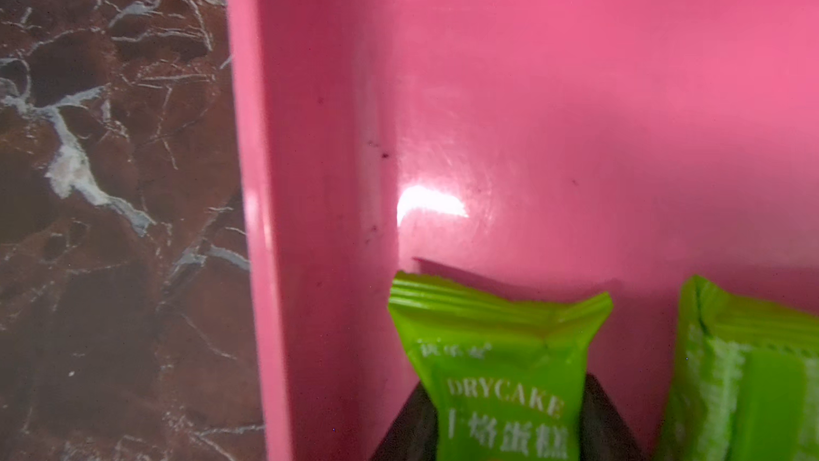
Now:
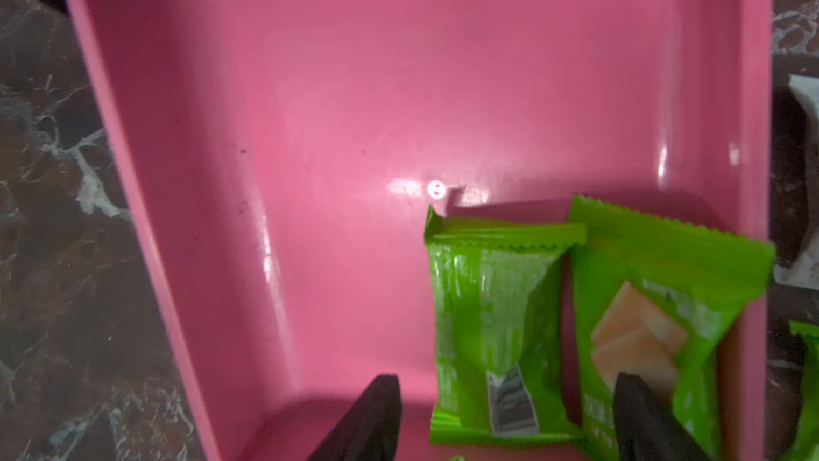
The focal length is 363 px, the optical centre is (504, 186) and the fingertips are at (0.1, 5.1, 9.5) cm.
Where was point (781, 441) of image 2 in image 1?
out of view
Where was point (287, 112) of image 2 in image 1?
[456, 108]
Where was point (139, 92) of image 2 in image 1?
[287, 46]
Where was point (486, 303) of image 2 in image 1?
[810, 440]
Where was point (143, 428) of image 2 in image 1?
out of view
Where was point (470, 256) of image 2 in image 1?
[783, 364]
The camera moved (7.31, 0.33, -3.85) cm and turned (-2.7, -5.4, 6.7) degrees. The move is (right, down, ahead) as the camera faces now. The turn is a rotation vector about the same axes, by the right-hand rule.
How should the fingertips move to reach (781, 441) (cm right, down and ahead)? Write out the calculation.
Same point in image 1: out of view, so can't triangulate
Estimated depth ≈ 14.0 cm
Right of the camera ≈ 10.7 cm
Down from the camera ≈ 9.2 cm
Offset = (right, down, depth) - fingertips = (10.7, 9.2, 14.0) - (0.1, 5.1, 9.5) = (10.6, 4.1, 4.5) cm
Between the fingers? no
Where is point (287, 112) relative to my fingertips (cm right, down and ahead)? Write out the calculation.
Same point in image 1: (456, 108)
Lens distortion: small
With the camera's turn undone = (456, 108) rotated by (2.7, 5.4, -6.7) degrees = (480, 95)
Shift in x = 480 - 287 = 193 px
Pixels from centre = 480 - 504 = -24 px
Depth = (focal length · move right - pixels from centre · move ahead) / shift = (363 · 7.31 - (-24) · (-3.85)) / 193 = (2653.53 - 92.4) / 193 = 2561.13 / 193 = 13.3 cm
Right of the camera ≈ -7.9 cm
Down from the camera ≈ -2.5 cm
Offset = (right, down, depth) - fingertips = (-7.9, -2.5, 13.3) - (0.1, 5.1, 9.5) = (-8.0, -7.6, 3.8) cm
Between the fingers? no
